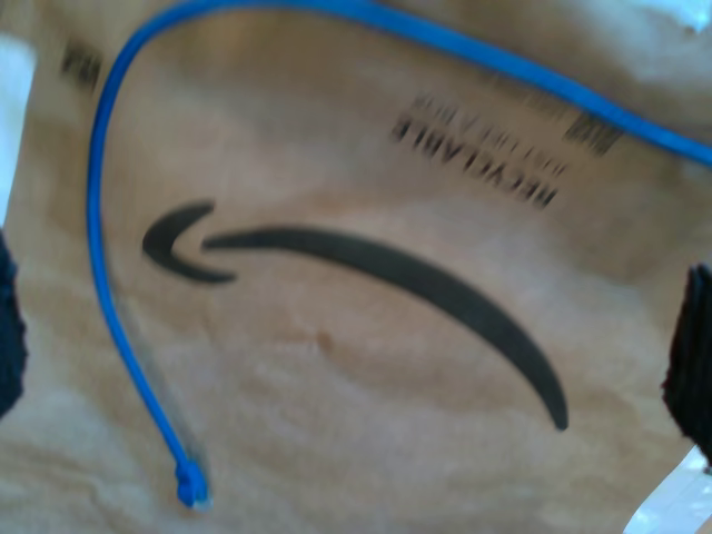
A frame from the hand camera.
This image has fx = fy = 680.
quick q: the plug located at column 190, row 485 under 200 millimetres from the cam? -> no
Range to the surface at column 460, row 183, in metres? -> 0.350 metres
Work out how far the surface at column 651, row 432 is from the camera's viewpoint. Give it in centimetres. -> 41.0 centimetres
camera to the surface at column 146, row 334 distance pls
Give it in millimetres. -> 390 millimetres
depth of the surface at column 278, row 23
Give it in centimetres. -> 32.2 centimetres
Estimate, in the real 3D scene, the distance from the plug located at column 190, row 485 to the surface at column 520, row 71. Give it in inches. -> 12.3 inches
